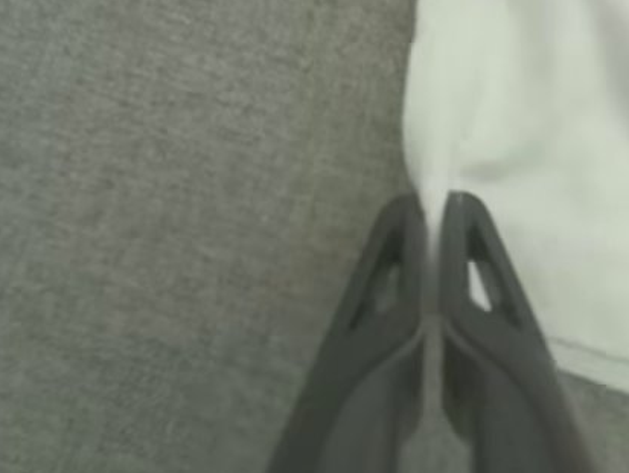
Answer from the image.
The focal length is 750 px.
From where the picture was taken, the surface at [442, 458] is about 0.111 m away.
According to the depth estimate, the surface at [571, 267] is 0.109 m from the camera.
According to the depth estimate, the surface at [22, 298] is 0.114 m from the camera.
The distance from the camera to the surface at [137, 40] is 0.114 m.
